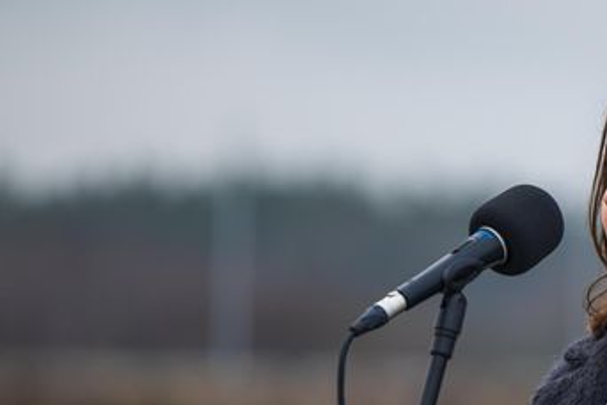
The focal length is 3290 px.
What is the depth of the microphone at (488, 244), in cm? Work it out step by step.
Opposite edges: (355, 337), (542, 188)
Real size across the line of sight: about 38.4 cm
Apparent size = sqrt((542 - 355)^2 + (337 - 188)^2) = 239 px
Depth = focal length * real size / apparent size = 3290 * 38.4 / 239 = 528.6 cm
